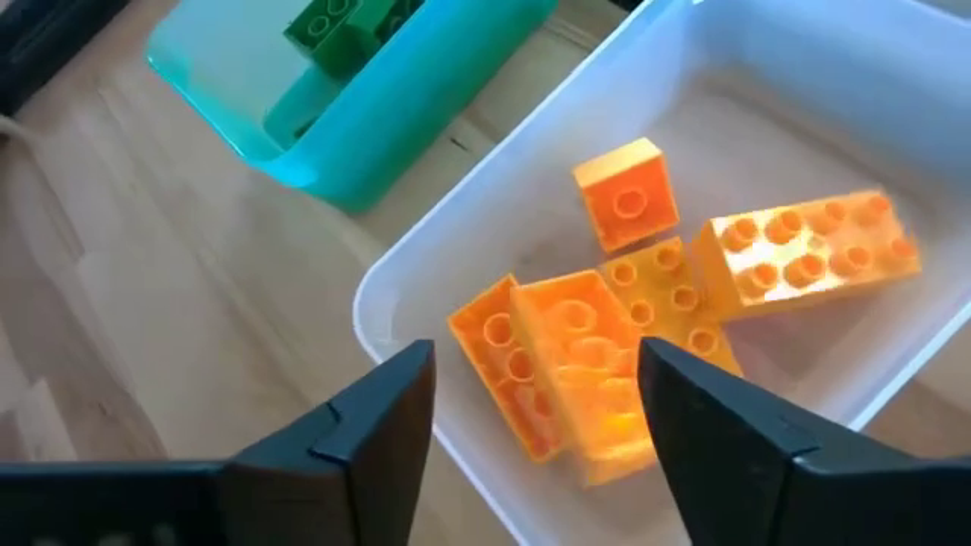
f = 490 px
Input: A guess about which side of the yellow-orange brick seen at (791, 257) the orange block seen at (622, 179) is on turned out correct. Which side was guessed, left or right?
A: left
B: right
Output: A: left
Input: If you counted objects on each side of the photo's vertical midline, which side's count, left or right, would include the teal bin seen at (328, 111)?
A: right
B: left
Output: B: left
